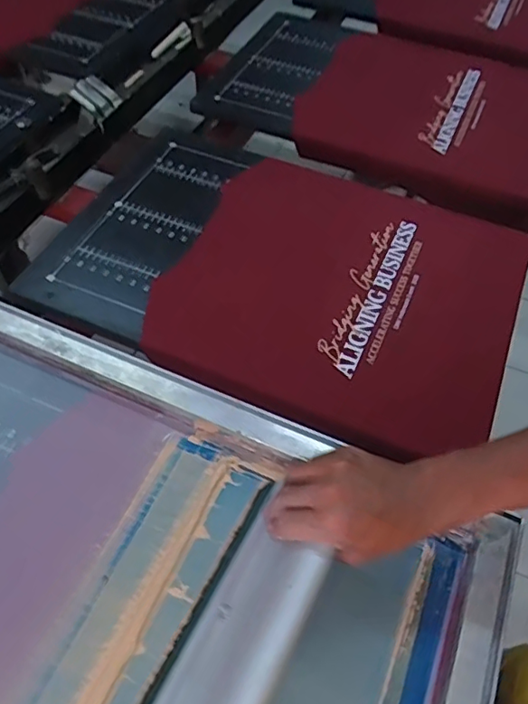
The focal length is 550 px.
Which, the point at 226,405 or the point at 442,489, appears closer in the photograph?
the point at 442,489

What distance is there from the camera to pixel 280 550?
17.00 inches

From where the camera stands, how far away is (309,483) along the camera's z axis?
43.3cm

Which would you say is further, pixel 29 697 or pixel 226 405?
pixel 226 405

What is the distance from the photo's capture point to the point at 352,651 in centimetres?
45.8

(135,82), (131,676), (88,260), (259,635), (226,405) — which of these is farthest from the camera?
(135,82)

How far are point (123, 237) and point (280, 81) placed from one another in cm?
43.9

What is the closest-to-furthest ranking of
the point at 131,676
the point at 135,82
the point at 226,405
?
the point at 131,676
the point at 226,405
the point at 135,82

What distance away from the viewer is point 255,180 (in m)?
0.80

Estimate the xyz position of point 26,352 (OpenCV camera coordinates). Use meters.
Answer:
(-0.266, 0.000, 0.616)

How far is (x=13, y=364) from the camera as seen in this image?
617 millimetres

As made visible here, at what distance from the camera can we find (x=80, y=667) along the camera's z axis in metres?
0.45

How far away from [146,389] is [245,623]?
25.5 cm

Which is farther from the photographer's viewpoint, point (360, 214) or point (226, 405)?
point (360, 214)

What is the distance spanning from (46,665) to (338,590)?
0.25 meters

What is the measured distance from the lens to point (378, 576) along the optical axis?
492 mm

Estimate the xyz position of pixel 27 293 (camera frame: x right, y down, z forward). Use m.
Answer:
(-0.293, -0.073, 0.680)

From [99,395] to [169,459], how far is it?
0.11m

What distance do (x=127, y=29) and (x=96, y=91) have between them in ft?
0.95

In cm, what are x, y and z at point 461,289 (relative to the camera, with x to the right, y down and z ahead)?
(24.7, -7.8, 69.0)

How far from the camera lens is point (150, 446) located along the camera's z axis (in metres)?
0.57

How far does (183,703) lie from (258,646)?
6.7cm

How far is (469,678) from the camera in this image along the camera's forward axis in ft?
1.44
